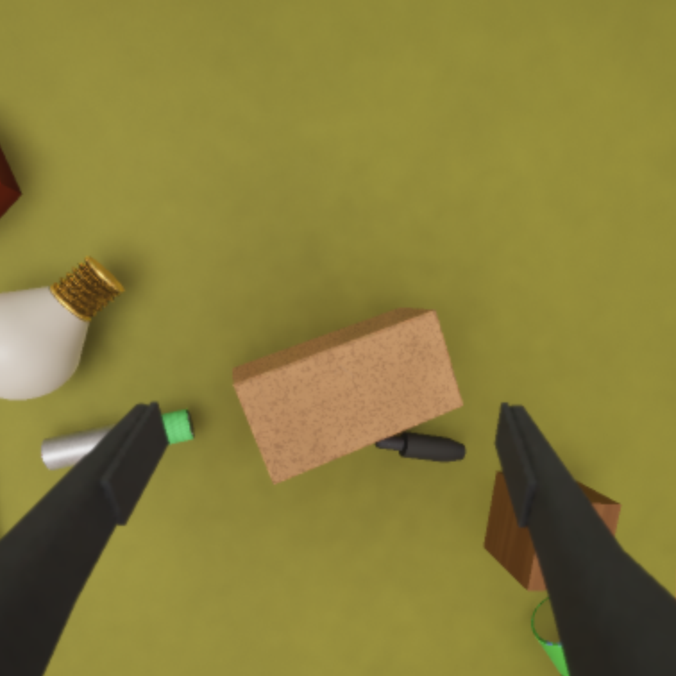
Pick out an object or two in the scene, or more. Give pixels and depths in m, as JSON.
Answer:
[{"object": "battery", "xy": [84, 439], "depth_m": 0.165}, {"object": "plug", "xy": [424, 447], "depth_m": 0.189}, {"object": "bulb", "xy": [31, 333], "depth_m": 0.143}, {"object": "box", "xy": [346, 390], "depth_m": 0.154}]

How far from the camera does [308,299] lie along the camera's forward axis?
186mm

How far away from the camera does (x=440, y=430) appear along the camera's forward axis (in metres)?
0.20

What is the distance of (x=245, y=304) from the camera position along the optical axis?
7.14 inches

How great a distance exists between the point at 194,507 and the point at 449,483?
0.10m

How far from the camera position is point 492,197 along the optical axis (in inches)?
7.75

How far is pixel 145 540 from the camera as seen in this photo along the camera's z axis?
0.18 meters

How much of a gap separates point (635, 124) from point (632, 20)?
3.8cm

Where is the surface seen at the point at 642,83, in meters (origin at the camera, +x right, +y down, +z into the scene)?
(0.124, -0.103, 0.206)

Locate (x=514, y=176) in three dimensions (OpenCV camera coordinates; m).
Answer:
(0.069, -0.062, 0.198)

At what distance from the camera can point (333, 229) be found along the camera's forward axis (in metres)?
0.19

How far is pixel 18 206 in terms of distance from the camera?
16.6cm

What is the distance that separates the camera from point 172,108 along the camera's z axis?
0.17m

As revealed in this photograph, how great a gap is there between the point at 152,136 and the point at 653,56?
19.6 centimetres
